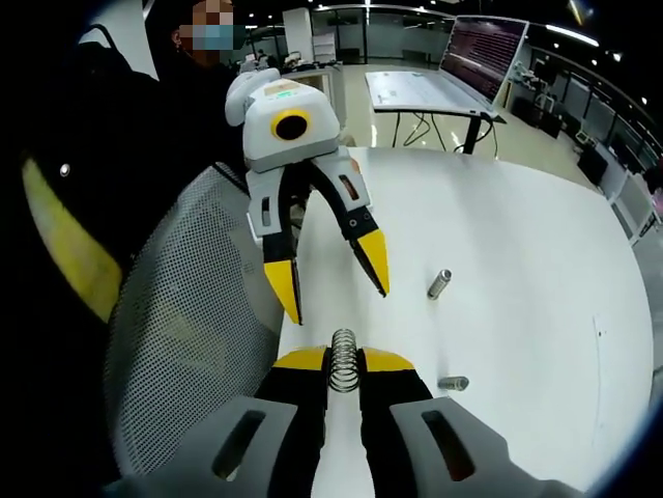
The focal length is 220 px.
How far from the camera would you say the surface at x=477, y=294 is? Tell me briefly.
That's 10.3 inches.
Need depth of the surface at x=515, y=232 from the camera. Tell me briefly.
Around 12.2 inches.
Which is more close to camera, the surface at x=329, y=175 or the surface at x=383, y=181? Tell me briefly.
That would be the surface at x=329, y=175.
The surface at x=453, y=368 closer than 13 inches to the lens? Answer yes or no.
Yes
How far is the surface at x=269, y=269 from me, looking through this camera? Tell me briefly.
I'd estimate 6.4 inches.
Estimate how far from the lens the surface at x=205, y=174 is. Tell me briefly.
Approximately 8.1 inches.
